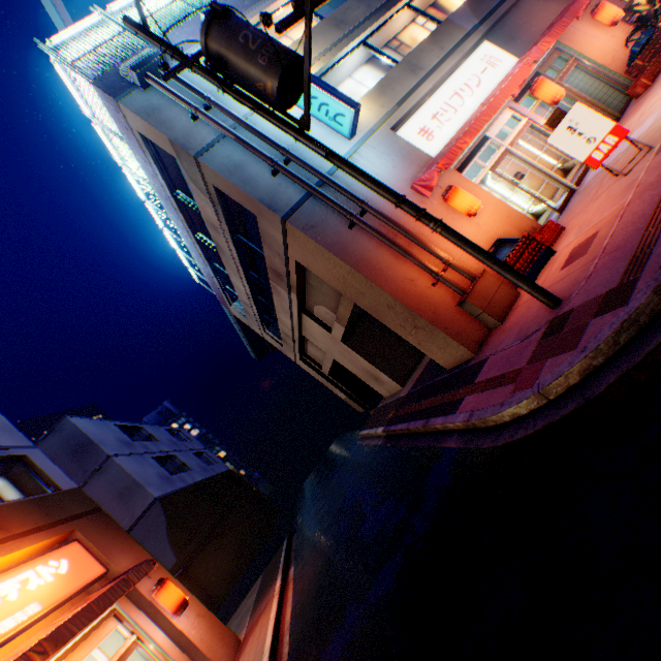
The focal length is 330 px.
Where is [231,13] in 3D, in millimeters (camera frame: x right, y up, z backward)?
(-1584, 5085, -5309)

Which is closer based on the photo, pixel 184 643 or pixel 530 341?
pixel 530 341

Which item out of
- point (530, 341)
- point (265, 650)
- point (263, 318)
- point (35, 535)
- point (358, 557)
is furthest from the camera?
point (263, 318)

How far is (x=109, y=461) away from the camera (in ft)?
50.4

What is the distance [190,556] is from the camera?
20.2m

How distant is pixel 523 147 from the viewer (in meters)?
12.4

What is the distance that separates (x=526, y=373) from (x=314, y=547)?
341 inches

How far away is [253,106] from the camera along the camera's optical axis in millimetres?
6098

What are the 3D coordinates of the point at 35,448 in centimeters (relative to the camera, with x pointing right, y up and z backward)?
(-939, -377, -1052)

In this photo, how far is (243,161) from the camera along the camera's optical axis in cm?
888

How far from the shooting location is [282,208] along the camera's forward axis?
8.52 metres

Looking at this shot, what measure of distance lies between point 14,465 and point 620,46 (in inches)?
960

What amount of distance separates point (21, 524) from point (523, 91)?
18.6 meters

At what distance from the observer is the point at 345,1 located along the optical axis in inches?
515

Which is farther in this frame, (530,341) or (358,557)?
(358,557)

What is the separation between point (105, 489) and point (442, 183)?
18387 millimetres

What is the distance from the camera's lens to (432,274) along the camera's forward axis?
7895 millimetres

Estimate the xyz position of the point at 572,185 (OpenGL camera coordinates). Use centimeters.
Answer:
(720, 432, -983)

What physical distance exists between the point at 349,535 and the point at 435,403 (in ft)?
12.3

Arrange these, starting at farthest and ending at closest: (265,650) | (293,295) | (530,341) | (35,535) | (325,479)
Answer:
(325,479) → (293,295) → (35,535) → (265,650) → (530,341)

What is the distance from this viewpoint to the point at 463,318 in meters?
7.93

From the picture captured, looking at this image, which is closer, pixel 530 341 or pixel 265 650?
pixel 530 341

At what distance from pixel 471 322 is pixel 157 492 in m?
15.9
